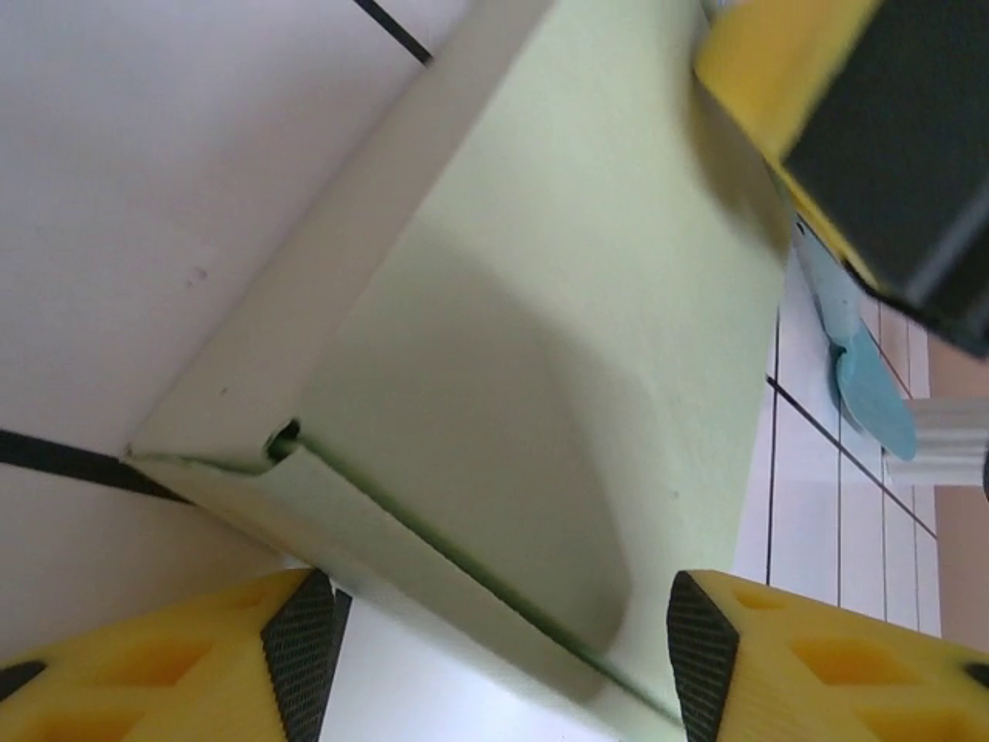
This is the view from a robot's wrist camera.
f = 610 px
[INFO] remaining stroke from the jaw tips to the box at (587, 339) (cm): 2.6
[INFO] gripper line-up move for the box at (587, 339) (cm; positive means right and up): (1.5, 3.2)
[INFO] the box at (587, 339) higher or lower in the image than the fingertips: higher
